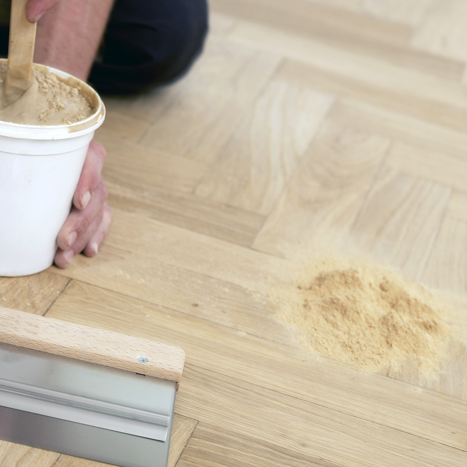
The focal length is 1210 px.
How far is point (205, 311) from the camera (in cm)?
92.8
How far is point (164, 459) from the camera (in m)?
0.803
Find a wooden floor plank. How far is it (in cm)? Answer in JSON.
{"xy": [277, 366], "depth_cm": 89.3}
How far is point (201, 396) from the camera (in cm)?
85.9
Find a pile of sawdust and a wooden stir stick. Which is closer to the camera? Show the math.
Pile of sawdust: pixel (368, 317), depth ≈ 94.2 cm
Wooden stir stick: pixel (19, 44), depth ≈ 85.4 cm
Comparison: 85.4 < 94.2
Closer: wooden stir stick
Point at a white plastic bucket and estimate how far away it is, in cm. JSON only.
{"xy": [3, 184], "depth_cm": 85.8}
